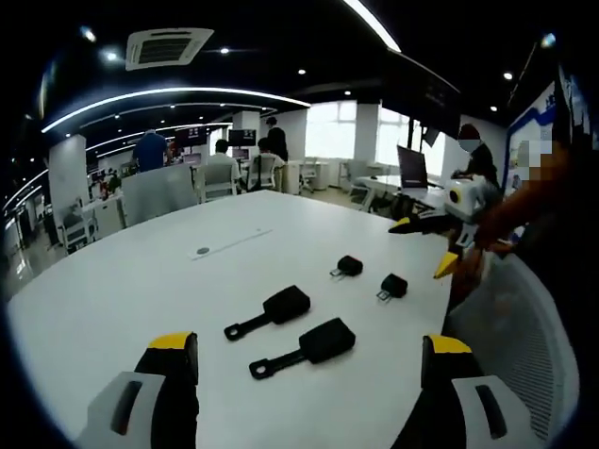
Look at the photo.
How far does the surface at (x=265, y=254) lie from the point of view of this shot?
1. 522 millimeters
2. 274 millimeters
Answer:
1.
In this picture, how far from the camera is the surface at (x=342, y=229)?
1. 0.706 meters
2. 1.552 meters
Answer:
1.
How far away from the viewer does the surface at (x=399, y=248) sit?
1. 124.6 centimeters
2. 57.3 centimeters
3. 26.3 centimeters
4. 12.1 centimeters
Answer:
2.
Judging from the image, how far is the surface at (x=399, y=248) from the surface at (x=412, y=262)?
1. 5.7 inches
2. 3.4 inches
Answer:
2.
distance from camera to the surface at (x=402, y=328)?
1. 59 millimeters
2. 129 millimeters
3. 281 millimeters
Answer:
3.
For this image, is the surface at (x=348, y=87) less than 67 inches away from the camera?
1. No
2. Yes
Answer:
1.
